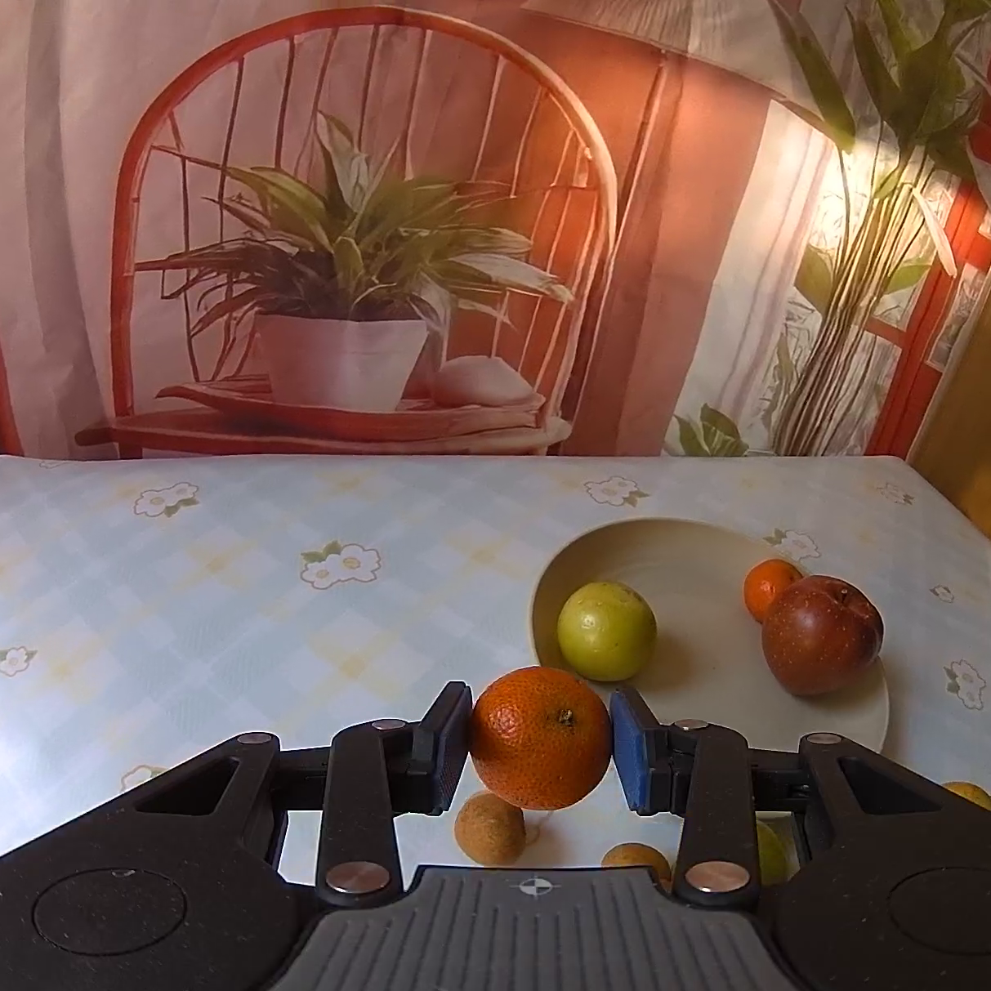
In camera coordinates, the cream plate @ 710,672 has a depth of 0.30 m.
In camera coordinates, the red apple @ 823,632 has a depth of 0.27 m.
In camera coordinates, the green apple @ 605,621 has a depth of 0.27 m.
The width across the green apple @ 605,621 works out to 0.05 m.
